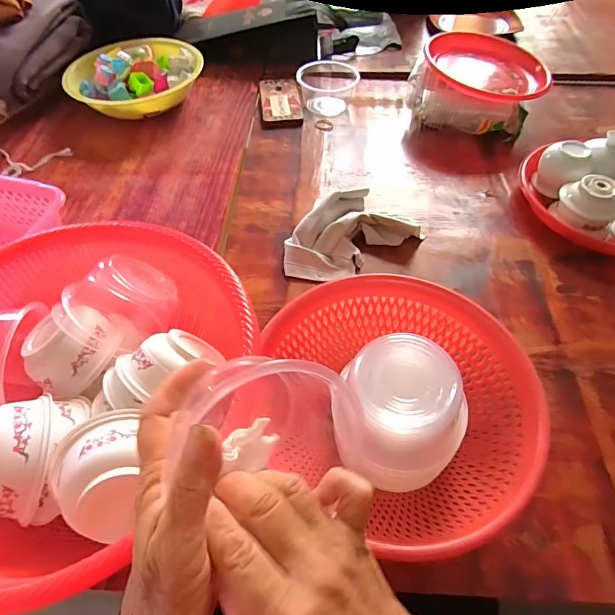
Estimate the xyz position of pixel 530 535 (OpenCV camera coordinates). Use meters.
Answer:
(0.205, 0.210, 0.390)

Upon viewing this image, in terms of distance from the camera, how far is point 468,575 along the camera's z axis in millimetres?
366

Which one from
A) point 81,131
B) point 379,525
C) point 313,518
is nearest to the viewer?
point 313,518

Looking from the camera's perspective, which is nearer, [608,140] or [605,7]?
[608,140]

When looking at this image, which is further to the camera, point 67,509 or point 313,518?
point 67,509

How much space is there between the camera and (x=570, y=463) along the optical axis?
0.427 meters

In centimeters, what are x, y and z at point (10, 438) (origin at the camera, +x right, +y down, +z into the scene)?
(-24.5, 10.8, 35.0)

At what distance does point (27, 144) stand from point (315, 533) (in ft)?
2.822

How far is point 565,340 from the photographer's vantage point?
51.3 cm

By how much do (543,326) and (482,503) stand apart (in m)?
0.257

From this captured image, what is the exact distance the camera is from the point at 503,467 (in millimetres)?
371

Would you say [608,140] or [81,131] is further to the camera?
[81,131]

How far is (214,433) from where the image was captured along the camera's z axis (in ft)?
0.648

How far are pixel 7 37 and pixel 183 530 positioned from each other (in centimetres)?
95.8

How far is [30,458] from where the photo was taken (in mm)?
350

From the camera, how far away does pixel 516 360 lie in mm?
394

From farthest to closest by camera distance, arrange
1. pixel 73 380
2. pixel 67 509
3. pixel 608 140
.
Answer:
pixel 608 140 > pixel 73 380 > pixel 67 509

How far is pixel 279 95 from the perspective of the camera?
2.741ft

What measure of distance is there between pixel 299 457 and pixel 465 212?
45.2 cm

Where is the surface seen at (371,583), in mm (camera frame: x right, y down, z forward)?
(33, 142, 219)

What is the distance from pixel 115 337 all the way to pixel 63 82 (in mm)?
605

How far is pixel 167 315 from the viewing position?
476mm

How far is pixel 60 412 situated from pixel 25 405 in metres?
0.031
